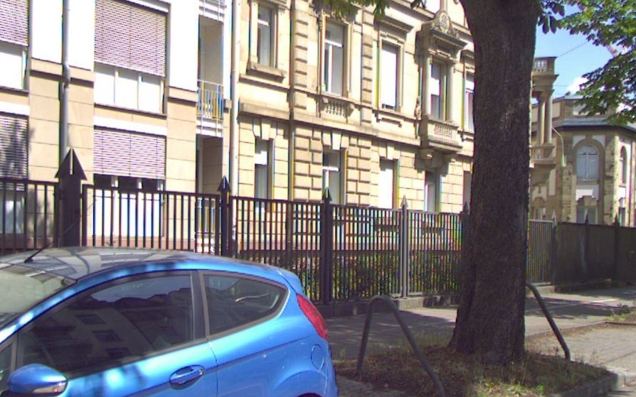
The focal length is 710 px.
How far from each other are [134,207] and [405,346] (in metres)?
9.84

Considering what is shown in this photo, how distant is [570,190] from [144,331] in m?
42.1

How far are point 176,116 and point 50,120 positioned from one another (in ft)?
11.8

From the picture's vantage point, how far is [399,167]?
25.5 metres

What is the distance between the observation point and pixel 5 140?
1385cm

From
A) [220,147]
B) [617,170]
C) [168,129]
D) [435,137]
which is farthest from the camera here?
[617,170]

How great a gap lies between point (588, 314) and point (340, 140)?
9932 mm

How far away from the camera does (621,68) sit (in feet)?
54.9

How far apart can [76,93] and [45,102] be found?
0.82 metres

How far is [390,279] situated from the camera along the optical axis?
47.0 feet

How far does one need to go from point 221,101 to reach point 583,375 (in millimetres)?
12873

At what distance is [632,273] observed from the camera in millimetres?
25846

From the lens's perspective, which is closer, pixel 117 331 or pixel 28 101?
pixel 117 331

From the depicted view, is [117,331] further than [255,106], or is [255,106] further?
[255,106]

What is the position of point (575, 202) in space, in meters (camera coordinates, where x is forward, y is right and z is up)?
(43.08, 14.52, -0.32)

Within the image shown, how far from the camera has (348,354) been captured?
28.4 ft

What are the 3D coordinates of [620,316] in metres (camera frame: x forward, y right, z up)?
(14.56, 5.79, -2.24)

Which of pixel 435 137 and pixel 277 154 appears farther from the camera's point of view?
pixel 435 137

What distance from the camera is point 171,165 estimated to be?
1731 cm

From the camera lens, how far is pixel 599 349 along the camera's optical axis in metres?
10.4

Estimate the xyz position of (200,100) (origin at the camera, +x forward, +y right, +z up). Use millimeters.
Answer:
(18257, -3061, 2448)

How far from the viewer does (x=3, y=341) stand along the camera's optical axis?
4.30 m

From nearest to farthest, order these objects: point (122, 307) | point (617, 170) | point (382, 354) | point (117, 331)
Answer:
point (117, 331), point (122, 307), point (382, 354), point (617, 170)
